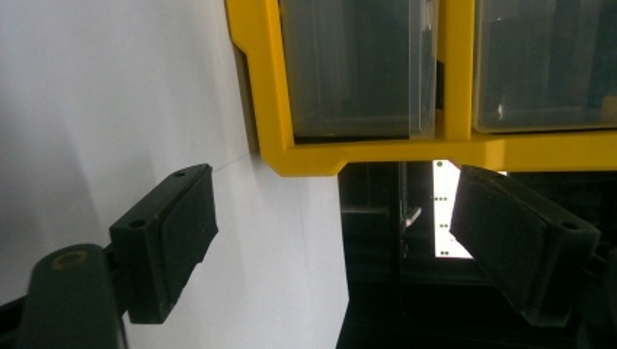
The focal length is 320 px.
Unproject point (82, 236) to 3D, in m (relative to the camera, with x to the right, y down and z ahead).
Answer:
(-0.067, 0.018, 0.093)

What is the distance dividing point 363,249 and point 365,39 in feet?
6.541

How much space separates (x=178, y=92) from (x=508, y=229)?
12.7 centimetres

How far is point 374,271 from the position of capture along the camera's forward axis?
1993 mm

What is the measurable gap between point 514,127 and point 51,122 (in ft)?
0.587

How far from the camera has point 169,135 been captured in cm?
12.7

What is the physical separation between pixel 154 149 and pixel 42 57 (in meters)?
0.044

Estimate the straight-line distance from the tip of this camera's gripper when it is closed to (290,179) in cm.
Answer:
14.5

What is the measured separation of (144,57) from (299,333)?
23.9 cm

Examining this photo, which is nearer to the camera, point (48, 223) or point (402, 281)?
point (48, 223)

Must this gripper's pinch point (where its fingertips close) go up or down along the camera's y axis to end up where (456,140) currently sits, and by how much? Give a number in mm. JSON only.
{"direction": "up", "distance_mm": 23}

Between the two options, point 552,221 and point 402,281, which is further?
point 402,281

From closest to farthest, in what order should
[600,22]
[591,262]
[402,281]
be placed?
[591,262] → [600,22] → [402,281]

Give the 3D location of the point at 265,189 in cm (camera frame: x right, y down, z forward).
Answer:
(-2.8, 1.0, 21.1)

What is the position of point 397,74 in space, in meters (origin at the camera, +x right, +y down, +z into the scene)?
(0.046, -0.051, 0.161)

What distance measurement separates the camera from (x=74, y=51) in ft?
0.300

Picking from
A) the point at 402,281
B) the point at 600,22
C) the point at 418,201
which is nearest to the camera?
the point at 600,22

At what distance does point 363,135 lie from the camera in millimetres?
175

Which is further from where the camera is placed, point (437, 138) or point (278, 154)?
point (278, 154)

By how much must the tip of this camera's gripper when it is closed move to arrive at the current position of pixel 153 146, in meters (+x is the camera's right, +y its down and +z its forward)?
(-0.067, -0.017, 0.007)

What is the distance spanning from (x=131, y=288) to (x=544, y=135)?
17.1 cm

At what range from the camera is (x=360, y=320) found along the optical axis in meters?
1.206

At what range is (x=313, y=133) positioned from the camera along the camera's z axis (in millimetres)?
184

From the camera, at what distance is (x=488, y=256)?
84 millimetres

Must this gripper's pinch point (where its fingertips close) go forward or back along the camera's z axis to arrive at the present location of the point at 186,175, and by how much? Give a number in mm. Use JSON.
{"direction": "back", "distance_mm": 24}

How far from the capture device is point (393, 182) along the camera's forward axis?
133.4 centimetres

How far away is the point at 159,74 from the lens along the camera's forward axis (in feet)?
0.402
